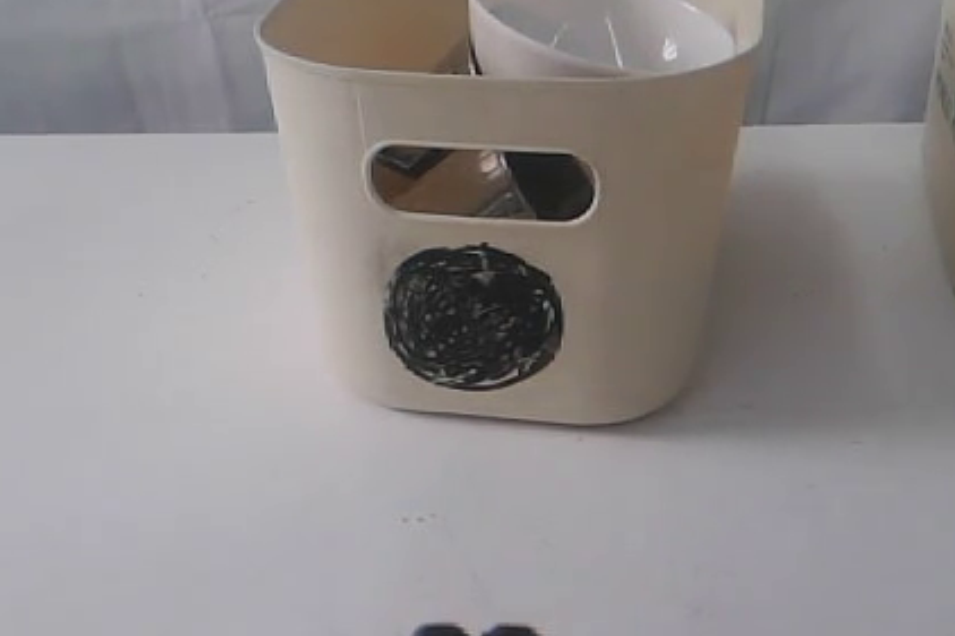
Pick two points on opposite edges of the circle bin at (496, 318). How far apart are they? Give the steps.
True span ≈ 15.4 cm
Edges: (288, 169), (729, 169)
Apparent span = 729 - 288 = 441 px
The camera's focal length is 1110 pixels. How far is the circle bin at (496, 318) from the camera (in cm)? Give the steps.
Distance = focal length × true span / apparent span = 1110 × 15.4 / 441 = 38.8 cm
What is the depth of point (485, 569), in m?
0.373
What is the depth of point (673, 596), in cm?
36.1
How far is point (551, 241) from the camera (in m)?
0.380
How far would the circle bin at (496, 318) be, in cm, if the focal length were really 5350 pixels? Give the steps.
Distance = focal length × true span / apparent span = 5350 × 15.4 / 441 = 186.8 cm
